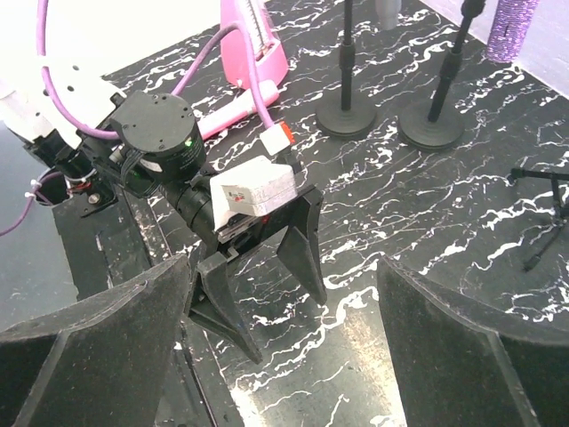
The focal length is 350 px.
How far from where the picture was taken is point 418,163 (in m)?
0.565

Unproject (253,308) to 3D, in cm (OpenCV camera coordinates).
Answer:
(-4.3, 12.7, 48.6)

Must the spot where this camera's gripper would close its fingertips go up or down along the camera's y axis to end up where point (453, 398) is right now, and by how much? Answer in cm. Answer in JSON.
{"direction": "down", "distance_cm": 2.3}

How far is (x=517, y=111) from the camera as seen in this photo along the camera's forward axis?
589 millimetres

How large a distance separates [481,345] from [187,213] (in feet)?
0.952

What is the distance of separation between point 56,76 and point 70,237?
35.8cm

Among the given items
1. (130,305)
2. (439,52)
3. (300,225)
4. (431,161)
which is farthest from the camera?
(439,52)

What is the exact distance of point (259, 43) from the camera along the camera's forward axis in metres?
0.625

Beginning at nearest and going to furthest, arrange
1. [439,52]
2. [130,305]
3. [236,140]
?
[130,305], [236,140], [439,52]

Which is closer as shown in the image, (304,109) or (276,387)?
(276,387)

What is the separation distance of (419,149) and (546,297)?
0.914 feet

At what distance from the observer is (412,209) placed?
52.7cm

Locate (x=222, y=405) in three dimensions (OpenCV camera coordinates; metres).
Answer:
(-0.078, 0.237, 0.436)

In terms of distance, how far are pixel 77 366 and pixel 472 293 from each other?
1.608 ft

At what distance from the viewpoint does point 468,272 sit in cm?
47.1

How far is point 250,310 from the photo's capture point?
485mm

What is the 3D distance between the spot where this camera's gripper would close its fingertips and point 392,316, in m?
0.049

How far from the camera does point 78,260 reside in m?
0.559

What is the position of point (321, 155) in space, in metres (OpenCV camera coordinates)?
(0.062, -0.105, 0.596)

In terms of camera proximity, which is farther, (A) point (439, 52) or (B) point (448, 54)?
(A) point (439, 52)

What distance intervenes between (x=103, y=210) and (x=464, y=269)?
1.909 ft

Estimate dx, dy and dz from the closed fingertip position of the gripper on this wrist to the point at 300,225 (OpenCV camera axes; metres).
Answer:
(0.017, -0.012, 0.190)

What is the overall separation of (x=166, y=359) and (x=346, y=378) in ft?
1.186

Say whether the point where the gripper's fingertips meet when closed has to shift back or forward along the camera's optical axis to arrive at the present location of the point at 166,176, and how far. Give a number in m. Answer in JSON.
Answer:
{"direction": "forward", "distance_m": 0.145}

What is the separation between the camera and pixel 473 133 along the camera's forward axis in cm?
57.9

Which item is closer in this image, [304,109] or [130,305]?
[130,305]

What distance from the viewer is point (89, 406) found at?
0.074 metres
